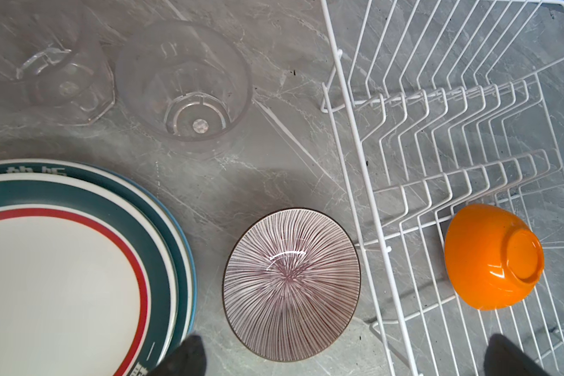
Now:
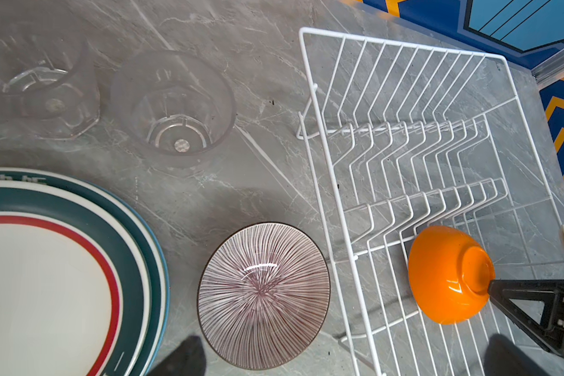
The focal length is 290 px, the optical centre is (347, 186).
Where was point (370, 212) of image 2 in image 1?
[403, 192]
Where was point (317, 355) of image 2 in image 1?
[349, 340]
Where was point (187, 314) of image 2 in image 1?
[216, 300]
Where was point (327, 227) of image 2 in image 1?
[355, 208]
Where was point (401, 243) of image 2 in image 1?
[436, 224]
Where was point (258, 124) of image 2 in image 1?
[279, 98]
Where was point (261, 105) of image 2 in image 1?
[282, 77]
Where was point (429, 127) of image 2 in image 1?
[471, 92]
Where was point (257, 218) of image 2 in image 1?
[282, 200]
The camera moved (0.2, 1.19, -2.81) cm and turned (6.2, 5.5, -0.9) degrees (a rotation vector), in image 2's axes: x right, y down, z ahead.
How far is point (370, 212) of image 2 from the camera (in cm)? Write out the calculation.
Match in image 1: (403, 192)
Lens distortion: small
Without the rotation = (403, 192) rotated by (-6.2, -5.5, 0.9) degrees = (375, 224)
Shift in y = 224 - 212 = 12 px
Pixels from centre = 224 - 186 = 38 px
Depth = (focal length * move down - pixels from centre * move ahead) / shift = (290 * 1.19 - 38 * (-2.81)) / 12 = (345.1 - (-106.78)) / 12 = 451.88 / 12 = 37.7 cm
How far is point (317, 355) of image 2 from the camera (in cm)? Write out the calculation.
Match in image 1: (349, 340)
Lens distortion: small, but non-square pixels can throw off triangulation
Estimated depth: about 31.3 cm
